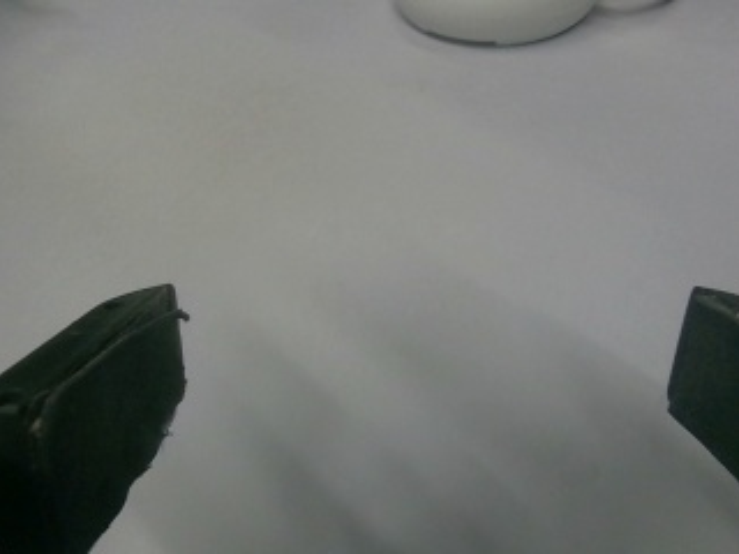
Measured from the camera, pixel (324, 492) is 134 millimetres away.
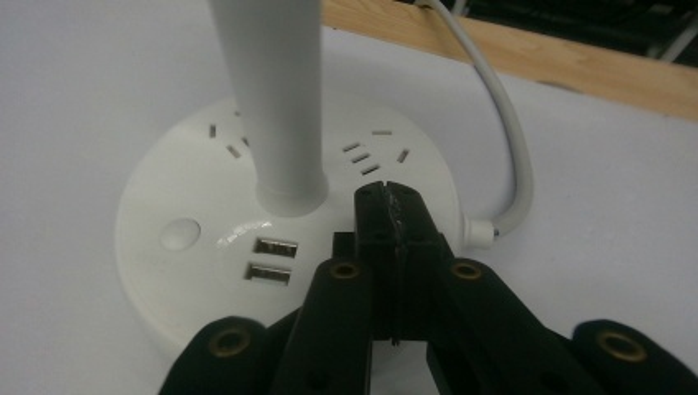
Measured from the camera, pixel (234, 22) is 68 millimetres away.
